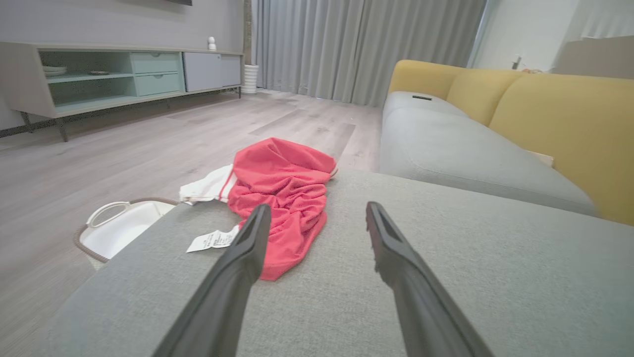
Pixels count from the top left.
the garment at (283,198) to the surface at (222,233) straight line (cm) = 8.9
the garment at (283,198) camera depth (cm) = 33.4
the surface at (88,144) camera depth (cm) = 135.9
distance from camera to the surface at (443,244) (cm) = 31.6
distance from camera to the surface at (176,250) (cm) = 27.7
